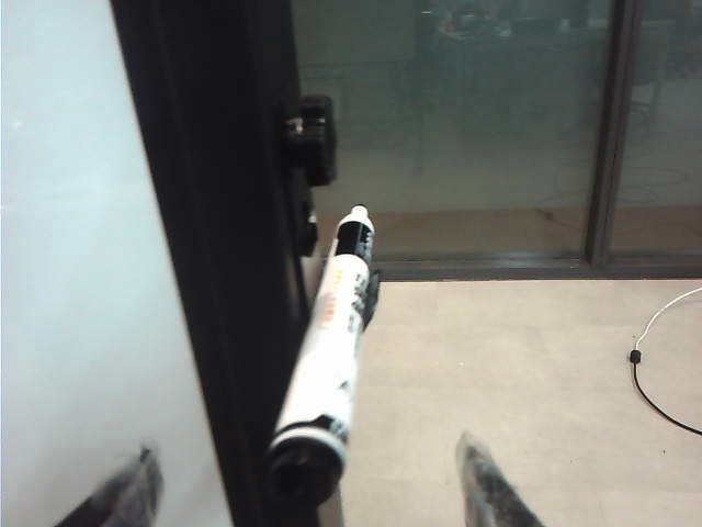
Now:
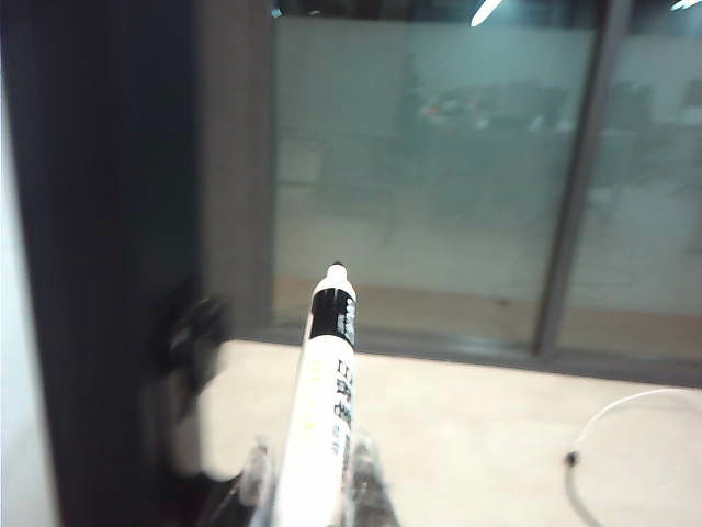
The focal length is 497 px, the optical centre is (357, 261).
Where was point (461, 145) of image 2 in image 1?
[486, 55]
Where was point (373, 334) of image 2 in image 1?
[418, 260]
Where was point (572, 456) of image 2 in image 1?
[634, 354]
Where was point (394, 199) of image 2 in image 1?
[423, 124]
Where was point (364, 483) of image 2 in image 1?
on the gripper
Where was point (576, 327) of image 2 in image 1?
[626, 230]
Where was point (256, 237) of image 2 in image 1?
hidden
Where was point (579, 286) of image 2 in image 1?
[626, 186]
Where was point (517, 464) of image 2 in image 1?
[579, 369]
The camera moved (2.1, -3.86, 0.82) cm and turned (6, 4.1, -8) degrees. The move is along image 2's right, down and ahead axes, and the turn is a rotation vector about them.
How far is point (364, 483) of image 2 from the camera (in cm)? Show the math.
Match in image 1: it moves with the camera, so can't triangulate
Depth by eye ≈ 8.5 cm
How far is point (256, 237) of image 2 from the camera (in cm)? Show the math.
Match in image 1: hidden, so can't triangulate
Depth by eye ≈ 174.3 cm
